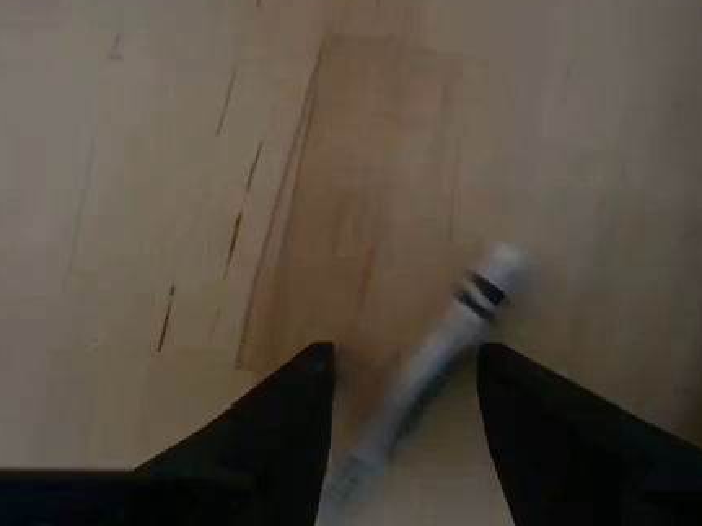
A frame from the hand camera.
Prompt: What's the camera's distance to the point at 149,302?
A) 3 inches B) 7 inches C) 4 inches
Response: C

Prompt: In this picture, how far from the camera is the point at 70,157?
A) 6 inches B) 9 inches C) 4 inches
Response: C

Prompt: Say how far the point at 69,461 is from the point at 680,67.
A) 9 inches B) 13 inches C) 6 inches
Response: C

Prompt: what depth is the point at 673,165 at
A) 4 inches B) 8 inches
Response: A

